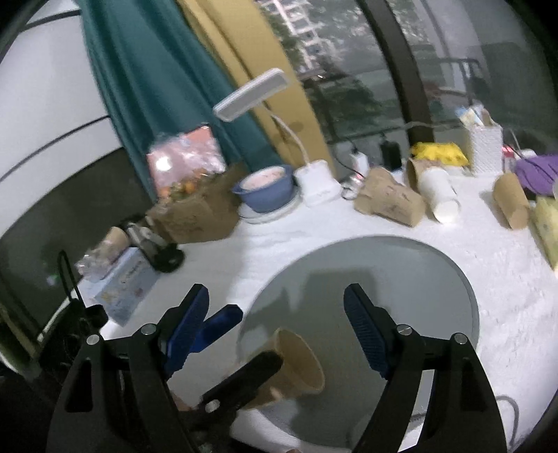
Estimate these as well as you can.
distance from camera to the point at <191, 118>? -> about 580 mm
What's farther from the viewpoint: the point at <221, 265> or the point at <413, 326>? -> the point at <221, 265>
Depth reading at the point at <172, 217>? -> about 557 mm
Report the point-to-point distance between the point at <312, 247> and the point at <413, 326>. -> about 235 mm
